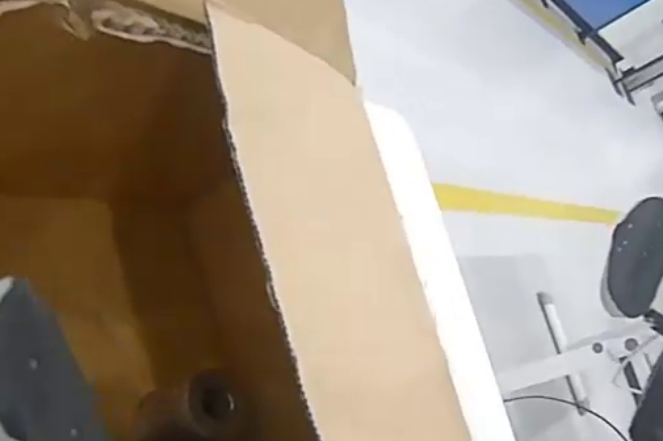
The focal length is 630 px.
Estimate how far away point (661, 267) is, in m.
0.307
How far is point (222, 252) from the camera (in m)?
0.393
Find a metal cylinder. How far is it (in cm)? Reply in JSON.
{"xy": [201, 411], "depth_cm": 31.9}
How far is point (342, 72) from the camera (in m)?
0.323
